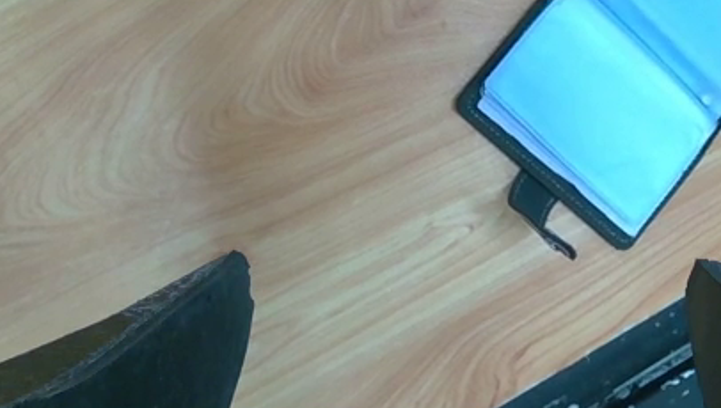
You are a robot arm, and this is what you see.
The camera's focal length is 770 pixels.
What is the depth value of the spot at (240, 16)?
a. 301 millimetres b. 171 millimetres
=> a
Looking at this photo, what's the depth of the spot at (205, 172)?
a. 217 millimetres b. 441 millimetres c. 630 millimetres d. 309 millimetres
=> d
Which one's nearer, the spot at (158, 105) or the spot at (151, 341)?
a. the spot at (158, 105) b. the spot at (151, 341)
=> b
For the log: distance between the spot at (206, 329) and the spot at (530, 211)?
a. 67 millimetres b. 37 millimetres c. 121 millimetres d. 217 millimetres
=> d
